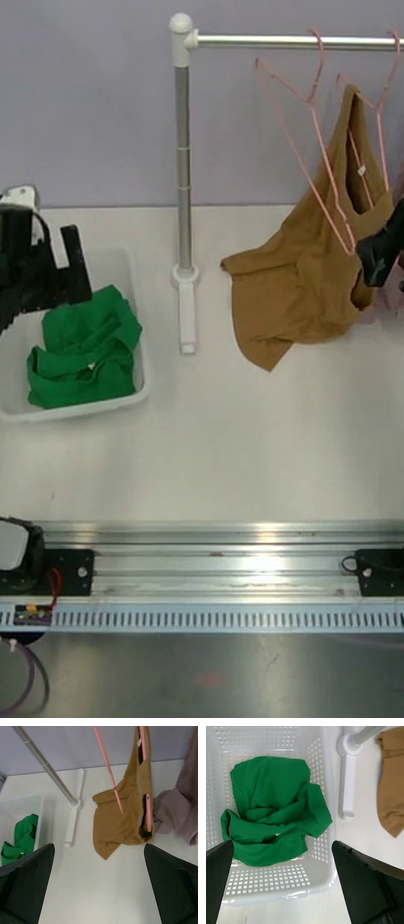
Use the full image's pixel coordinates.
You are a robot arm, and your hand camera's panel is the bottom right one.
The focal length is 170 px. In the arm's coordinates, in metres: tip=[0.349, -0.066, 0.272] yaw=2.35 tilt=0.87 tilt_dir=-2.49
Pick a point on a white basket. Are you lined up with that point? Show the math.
White basket: pixel (326, 872)
Spot straight below the gripper: (271, 831)
Offset right in the picture ≈ 0.108 m
Offset up in the picture ≈ -0.080 m
Picture right, in the arm's axes = (cos(yaw), sin(yaw)) = (cos(2.35), sin(2.35)) = (-0.703, 0.711)
Picture up, in the arm's axes = (-sin(yaw), cos(yaw)) = (-0.711, -0.703)
Move = offset right * picture right + offset up * picture up = 0.108 * (-0.703, 0.711) + (-0.080) * (-0.711, -0.703) = (-0.019, 0.133) m
Goal = tip + move = (0.349, -0.066) + (-0.019, 0.133) = (0.330, 0.067) m
Distance to move = sqrt((-0.019)^2 + 0.133^2) = 0.134 m
Lined up (within 0.02 m)? 0.134 >= 0.02, so no
